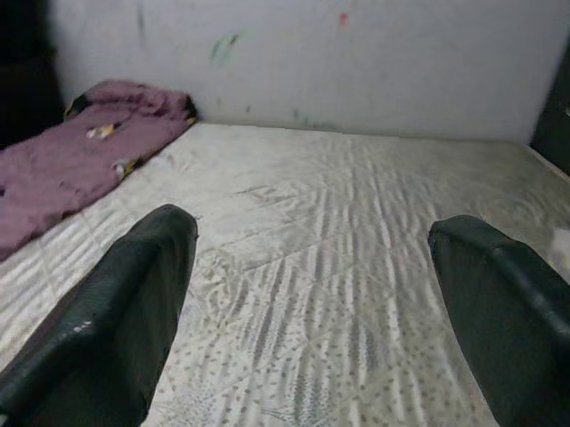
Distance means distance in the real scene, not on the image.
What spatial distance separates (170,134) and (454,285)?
1.226 meters

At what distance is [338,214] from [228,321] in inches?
14.95

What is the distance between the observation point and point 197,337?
52.4 centimetres

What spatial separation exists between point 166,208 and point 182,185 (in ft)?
2.878

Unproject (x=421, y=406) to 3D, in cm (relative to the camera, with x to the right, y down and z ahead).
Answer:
(16.7, 24.0, 43.9)

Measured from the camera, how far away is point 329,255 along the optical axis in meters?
0.694

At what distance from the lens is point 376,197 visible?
89.3 centimetres

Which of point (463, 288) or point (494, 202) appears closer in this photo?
point (463, 288)

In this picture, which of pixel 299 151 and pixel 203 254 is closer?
pixel 203 254

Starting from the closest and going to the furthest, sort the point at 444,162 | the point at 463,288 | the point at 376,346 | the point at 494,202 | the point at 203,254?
the point at 463,288 < the point at 376,346 < the point at 203,254 < the point at 494,202 < the point at 444,162

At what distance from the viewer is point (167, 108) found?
50.65 inches

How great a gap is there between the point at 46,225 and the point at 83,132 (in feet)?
1.794

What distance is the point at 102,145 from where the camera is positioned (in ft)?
3.603

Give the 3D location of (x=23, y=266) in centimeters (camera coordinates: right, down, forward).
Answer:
(-47.5, 10.3, 65.8)

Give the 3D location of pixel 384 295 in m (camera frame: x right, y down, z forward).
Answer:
(0.167, 0.143, 0.602)

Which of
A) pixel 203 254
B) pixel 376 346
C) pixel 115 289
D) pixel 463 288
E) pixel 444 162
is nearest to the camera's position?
pixel 115 289

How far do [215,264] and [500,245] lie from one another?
0.620 m

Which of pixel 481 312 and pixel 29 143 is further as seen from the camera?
pixel 29 143

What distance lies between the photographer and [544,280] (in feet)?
0.216

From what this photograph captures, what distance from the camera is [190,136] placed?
4.124ft

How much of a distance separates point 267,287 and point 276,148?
647mm

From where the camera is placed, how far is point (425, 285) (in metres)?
0.629

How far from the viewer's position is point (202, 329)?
1.756 ft
